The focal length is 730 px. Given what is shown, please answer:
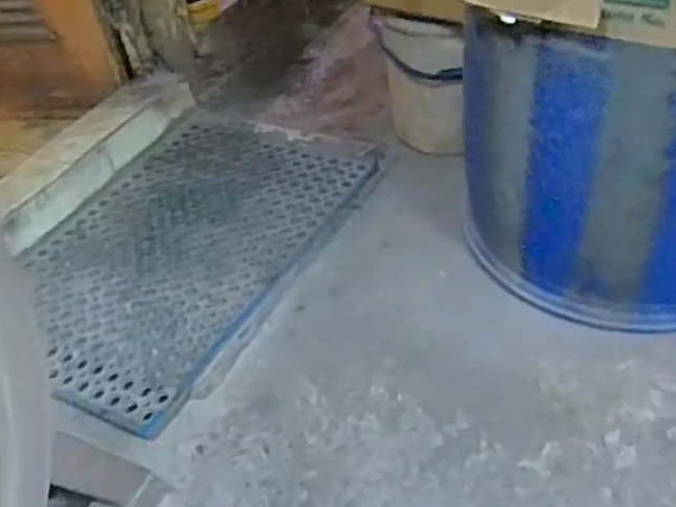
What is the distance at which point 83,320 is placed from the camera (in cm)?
114.3

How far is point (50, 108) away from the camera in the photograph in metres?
1.52

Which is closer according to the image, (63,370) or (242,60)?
(63,370)

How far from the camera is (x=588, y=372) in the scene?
998 mm

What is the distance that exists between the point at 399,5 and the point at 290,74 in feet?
1.93

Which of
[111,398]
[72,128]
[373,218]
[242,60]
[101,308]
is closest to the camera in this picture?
[111,398]

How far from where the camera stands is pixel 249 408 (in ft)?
3.38

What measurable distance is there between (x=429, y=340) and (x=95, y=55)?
0.92 metres

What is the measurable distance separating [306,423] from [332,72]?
954 millimetres

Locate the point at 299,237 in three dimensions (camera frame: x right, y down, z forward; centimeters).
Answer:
(-6.5, -2.8, 123.9)

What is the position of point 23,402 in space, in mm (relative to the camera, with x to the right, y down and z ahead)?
(-450, 214, 1057)

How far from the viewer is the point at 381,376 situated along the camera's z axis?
1.03 meters

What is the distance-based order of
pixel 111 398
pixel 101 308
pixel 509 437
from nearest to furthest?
1. pixel 509 437
2. pixel 111 398
3. pixel 101 308

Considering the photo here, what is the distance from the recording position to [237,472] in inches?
37.80

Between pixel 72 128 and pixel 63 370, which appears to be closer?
pixel 63 370

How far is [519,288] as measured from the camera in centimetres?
109.0

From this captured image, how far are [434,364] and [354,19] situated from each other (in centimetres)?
102.4

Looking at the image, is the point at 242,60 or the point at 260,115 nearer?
the point at 260,115

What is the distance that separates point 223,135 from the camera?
1502mm

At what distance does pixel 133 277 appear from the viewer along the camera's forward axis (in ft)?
3.99

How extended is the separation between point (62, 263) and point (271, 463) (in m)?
0.54

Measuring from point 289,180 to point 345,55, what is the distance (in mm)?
547

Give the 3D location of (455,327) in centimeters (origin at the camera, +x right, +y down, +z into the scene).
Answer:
(17.1, 10.8, 106.5)
